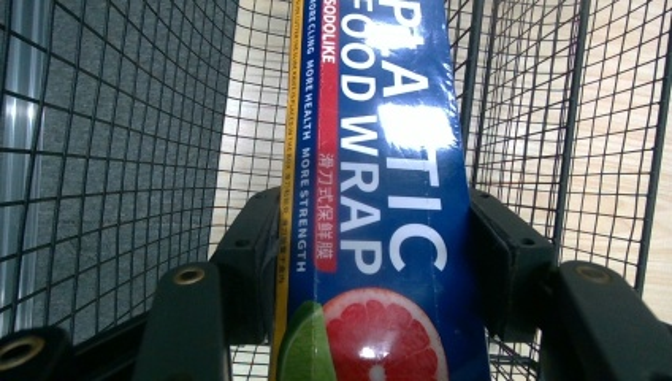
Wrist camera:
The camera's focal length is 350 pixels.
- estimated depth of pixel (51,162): 36.6 in
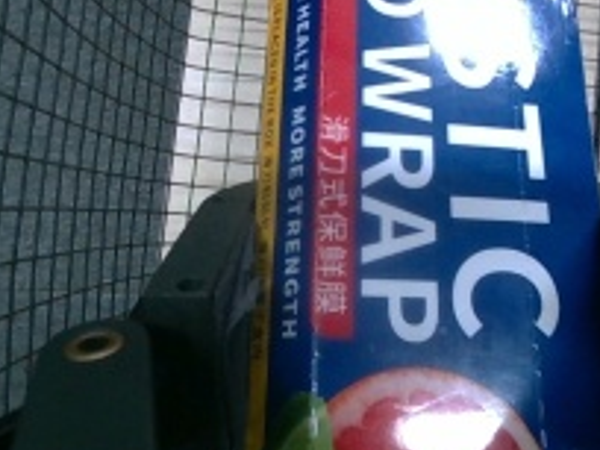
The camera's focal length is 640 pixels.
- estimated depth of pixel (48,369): 2.6 in
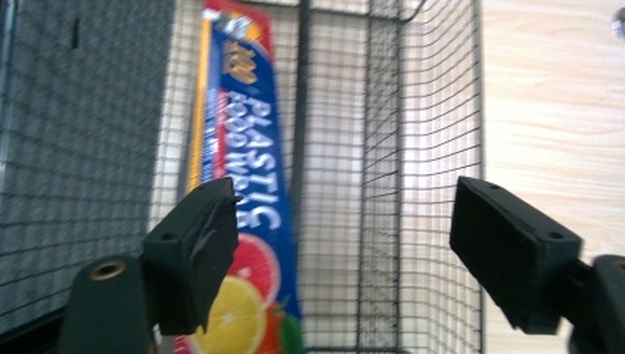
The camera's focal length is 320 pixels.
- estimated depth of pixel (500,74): 14.4 in
